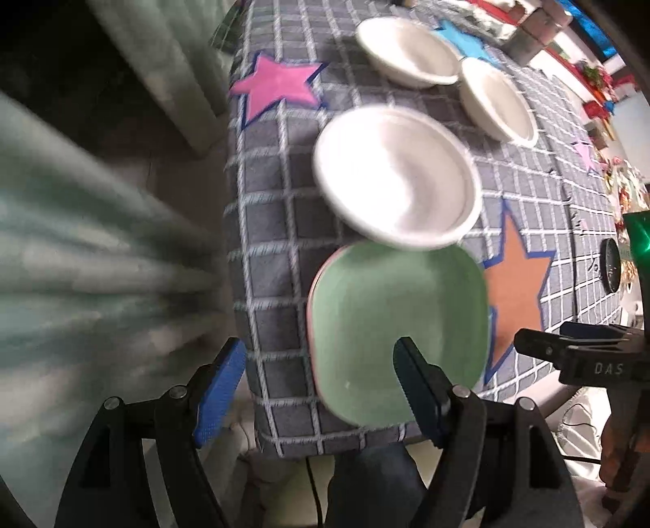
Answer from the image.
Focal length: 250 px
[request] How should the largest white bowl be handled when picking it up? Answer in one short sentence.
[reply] Grip it gently by the rim and keep it level, since it may be breakable.
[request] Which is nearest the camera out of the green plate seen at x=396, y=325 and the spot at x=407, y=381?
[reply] The spot at x=407, y=381.
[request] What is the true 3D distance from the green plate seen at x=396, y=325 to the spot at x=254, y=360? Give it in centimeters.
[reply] Approx. 12.6 cm.
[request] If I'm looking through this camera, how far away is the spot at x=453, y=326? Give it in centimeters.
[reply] Approx. 20.9 cm.
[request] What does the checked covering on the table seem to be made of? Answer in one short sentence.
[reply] It seems to be made of woven fabric.
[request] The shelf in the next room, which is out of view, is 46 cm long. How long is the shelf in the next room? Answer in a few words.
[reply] 46 cm
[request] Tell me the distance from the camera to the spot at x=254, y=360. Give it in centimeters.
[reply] Approx. 19.7 cm.
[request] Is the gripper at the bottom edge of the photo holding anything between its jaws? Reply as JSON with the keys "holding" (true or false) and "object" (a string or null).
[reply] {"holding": false, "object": null}
